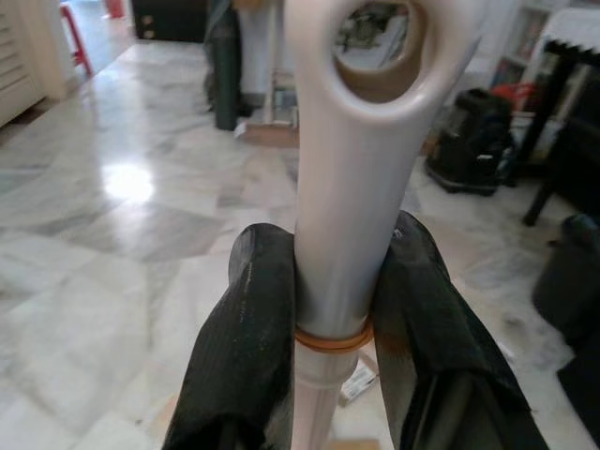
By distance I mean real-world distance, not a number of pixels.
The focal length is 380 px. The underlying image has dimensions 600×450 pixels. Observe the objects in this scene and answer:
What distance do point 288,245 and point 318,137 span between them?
0.090ft

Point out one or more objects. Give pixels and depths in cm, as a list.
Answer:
- pale broom handle [349,187]: 6.5 cm

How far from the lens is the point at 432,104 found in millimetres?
63

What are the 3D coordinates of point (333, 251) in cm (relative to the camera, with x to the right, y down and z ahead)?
(0.5, 0.5, 7.4)

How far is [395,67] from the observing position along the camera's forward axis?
0.214ft

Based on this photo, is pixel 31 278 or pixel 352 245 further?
pixel 31 278

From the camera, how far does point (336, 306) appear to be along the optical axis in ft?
0.274

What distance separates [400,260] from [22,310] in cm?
117.6

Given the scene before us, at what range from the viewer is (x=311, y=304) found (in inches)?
3.34

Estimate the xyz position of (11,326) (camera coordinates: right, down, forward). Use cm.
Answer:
(-72.4, 24.9, 92.9)

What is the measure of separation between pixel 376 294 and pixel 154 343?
0.974 metres

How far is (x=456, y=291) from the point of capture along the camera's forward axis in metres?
0.073

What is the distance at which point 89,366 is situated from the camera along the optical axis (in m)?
0.876

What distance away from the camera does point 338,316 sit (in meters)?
0.086

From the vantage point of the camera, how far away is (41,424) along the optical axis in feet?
2.575

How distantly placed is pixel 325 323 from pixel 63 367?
3.313ft

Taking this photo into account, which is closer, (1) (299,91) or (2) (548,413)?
(1) (299,91)

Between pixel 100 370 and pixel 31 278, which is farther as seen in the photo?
pixel 31 278
